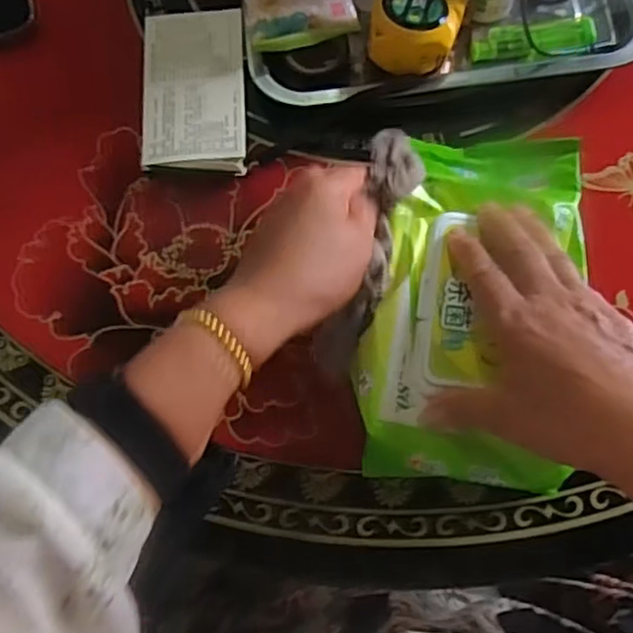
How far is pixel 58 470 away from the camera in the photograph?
272mm

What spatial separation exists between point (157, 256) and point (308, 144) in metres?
0.133

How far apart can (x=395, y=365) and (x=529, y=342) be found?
0.084 metres

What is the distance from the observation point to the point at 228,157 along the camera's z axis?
0.451 m

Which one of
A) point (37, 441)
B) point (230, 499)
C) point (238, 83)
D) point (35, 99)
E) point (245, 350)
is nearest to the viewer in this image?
point (37, 441)

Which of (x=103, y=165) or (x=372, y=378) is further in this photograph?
(x=103, y=165)

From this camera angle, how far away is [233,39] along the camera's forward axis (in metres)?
0.470

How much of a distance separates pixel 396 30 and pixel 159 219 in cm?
20.4

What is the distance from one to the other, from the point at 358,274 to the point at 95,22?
391 mm

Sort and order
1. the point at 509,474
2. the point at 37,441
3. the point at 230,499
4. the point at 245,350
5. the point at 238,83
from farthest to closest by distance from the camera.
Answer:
the point at 238,83 > the point at 230,499 > the point at 509,474 > the point at 245,350 > the point at 37,441

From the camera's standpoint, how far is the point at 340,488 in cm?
41.0

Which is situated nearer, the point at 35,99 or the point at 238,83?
the point at 238,83

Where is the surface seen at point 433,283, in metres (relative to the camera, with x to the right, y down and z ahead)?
(0.071, -0.020, 0.399)

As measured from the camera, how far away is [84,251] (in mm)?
464

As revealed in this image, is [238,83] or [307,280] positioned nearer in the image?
[307,280]

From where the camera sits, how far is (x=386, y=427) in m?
0.375

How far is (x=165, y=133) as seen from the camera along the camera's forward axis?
45.7 centimetres

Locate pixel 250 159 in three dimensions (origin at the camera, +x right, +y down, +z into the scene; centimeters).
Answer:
(-4.6, -11.0, 46.9)

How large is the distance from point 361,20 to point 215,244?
186 mm

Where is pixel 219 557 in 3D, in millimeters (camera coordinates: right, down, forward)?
(-67, 167, 470)

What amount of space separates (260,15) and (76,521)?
1.116 ft

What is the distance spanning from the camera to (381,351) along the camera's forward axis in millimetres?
385

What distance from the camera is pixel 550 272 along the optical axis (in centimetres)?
35.9
